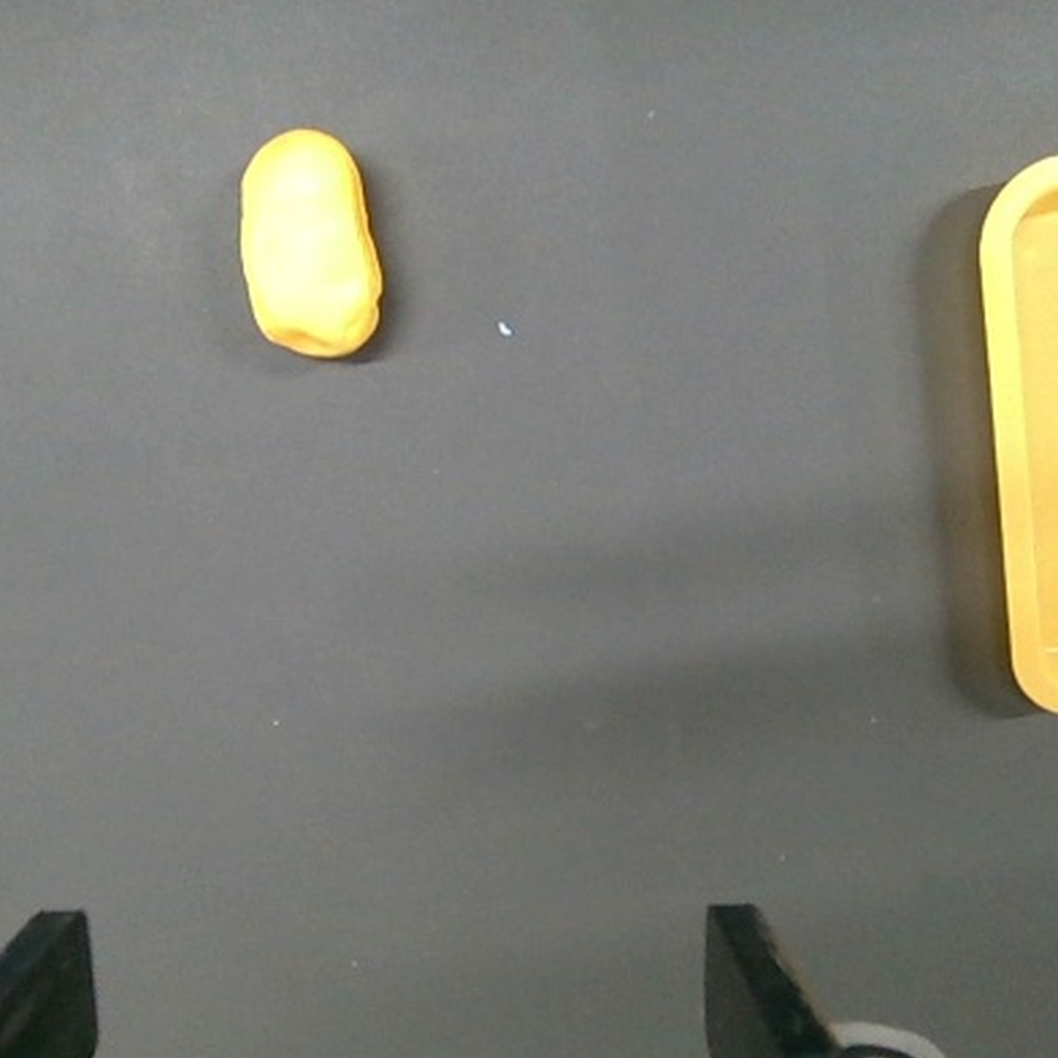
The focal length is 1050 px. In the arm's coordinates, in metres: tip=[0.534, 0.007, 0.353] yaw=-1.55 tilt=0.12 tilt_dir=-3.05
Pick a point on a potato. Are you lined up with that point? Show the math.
Potato: pixel (312, 271)
Going straight down, the gripper lands at: (440, 552)
Gap right in the picture ~ -0.050 m
Gap up in the picture ~ 0.129 m
Picture right, in the arm's axes = (cos(yaw), sin(yaw)) = (cos(-1.55), sin(-1.55)) = (0.021, -1.000)
Picture up, in the arm's axes = (-sin(yaw), cos(yaw)) = (1.000, 0.021)
Move = gap right * picture right + gap up * picture up = -0.050 * (0.021, -1.000) + 0.129 * (1.000, 0.021) = (0.128, 0.053) m
Target = tip + move = (0.534, 0.007) + (0.128, 0.053) = (0.662, 0.060) m
Length of the move = sqrt(0.128**2 + 0.053**2) = 0.139 m
Lined up (within 0.02 m)? 0.139 >= 0.02, so no
